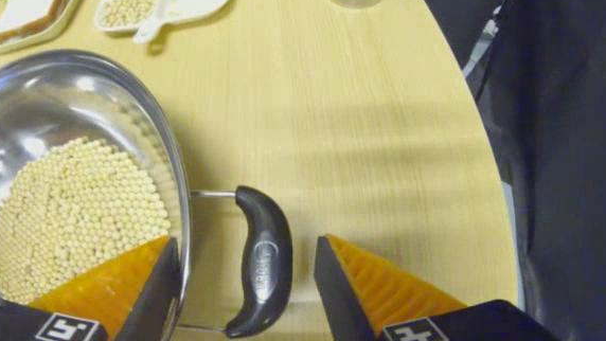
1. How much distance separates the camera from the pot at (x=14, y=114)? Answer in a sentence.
It's 0.206 m away.
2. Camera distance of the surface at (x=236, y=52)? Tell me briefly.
Estimated at 0.277 m.
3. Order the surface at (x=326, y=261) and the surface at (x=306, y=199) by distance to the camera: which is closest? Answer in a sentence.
The surface at (x=326, y=261) is nearer the lens.
